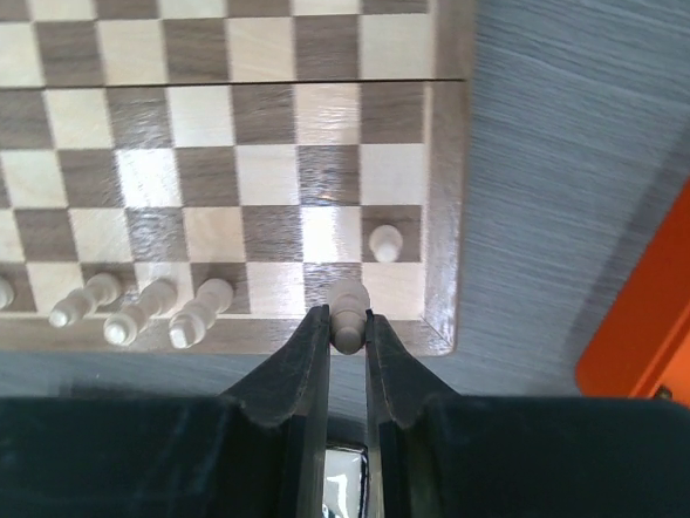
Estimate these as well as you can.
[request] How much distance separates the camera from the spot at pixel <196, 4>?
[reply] Looks like 210 mm.
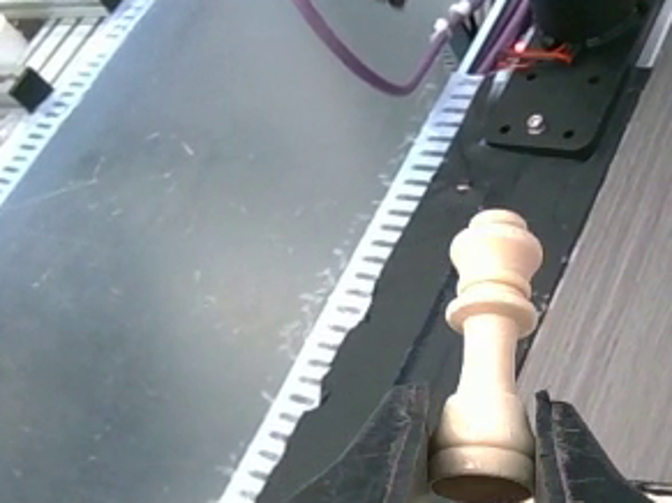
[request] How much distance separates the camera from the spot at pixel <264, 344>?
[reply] Looks like 514 mm.
